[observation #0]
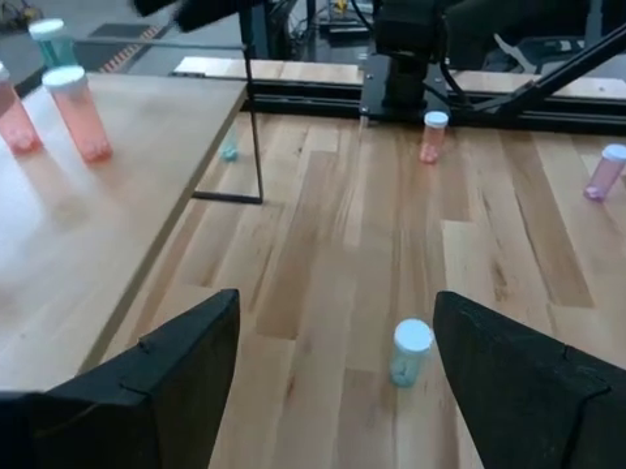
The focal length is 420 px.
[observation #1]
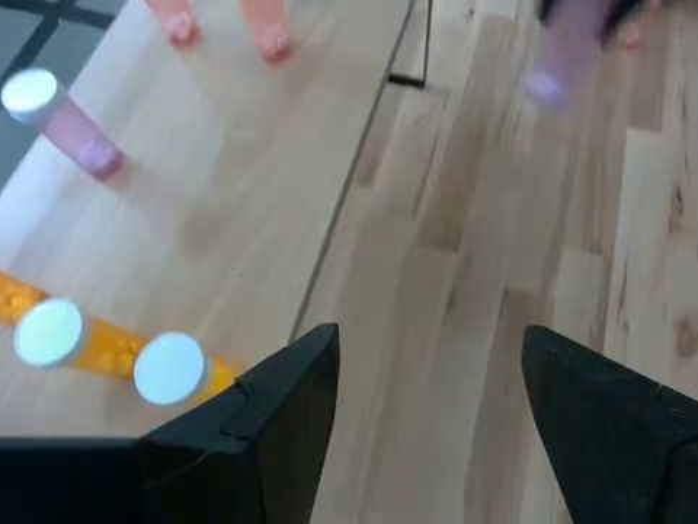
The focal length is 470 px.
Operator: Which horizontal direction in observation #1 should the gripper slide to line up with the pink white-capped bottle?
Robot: Left.
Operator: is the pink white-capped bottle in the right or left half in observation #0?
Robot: Left.
